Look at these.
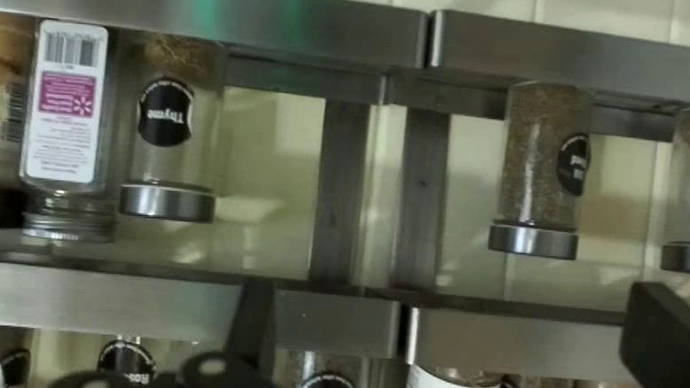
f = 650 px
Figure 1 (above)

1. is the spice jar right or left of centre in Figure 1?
Left
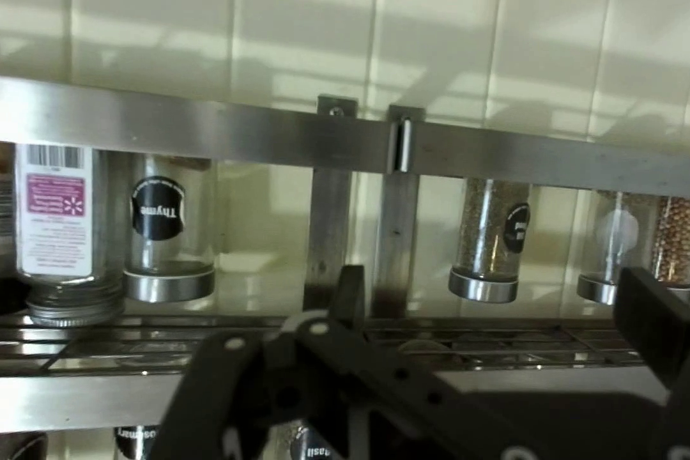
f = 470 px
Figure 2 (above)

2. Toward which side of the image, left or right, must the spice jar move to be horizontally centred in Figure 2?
Left
